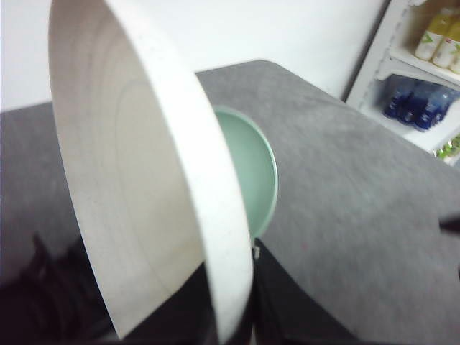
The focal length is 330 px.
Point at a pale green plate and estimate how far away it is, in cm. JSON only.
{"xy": [251, 152], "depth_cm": 41.9}
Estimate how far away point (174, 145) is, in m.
0.076
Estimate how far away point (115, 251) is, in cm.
22.2
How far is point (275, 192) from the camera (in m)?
0.376
